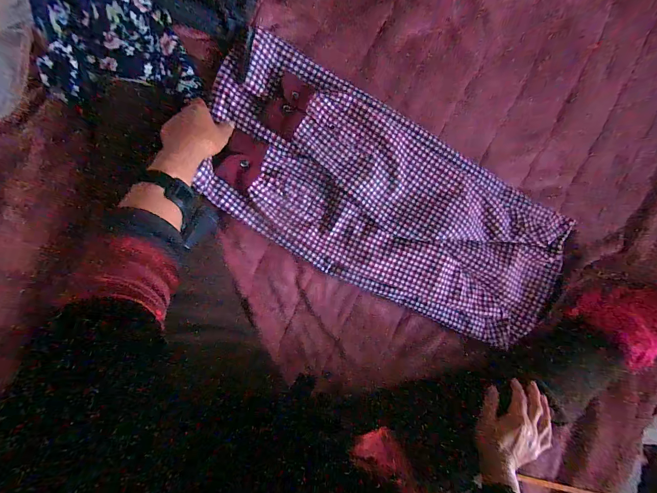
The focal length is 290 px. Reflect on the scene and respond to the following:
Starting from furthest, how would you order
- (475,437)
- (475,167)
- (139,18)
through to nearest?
1. (475,167)
2. (475,437)
3. (139,18)

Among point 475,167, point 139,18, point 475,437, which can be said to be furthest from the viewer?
point 475,167

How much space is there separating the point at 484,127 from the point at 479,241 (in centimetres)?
22.3

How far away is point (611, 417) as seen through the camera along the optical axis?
1.971 feet

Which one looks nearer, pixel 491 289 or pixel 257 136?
pixel 257 136

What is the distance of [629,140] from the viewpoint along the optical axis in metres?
0.624

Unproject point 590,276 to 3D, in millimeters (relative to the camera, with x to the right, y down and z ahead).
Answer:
(575, 65, 635)

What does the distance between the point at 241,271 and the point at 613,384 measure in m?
0.759

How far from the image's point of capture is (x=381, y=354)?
57.3 centimetres

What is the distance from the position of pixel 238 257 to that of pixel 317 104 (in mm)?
299

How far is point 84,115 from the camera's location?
44.4 cm

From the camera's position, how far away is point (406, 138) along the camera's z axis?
0.526 metres

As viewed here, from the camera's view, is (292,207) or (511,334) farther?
(511,334)

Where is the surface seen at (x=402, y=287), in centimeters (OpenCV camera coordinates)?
(13.8, 7.8, 54.8)

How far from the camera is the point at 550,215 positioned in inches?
22.19

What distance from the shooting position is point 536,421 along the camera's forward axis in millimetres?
469

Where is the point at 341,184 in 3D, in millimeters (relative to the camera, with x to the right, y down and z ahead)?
(24, -107, 507)

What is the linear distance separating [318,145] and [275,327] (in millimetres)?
341

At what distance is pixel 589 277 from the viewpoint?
0.637 metres

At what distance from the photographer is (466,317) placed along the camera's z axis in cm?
56.9

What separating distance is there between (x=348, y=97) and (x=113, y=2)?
34.8 centimetres

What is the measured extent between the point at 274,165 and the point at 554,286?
1.968 feet

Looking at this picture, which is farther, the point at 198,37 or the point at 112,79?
the point at 198,37
